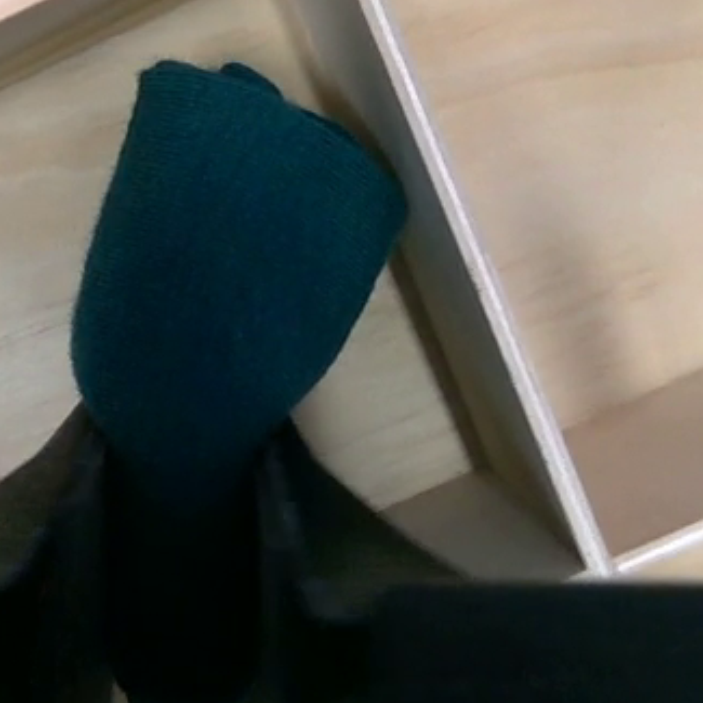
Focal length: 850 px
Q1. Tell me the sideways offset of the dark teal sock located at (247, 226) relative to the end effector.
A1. right 0.8 centimetres

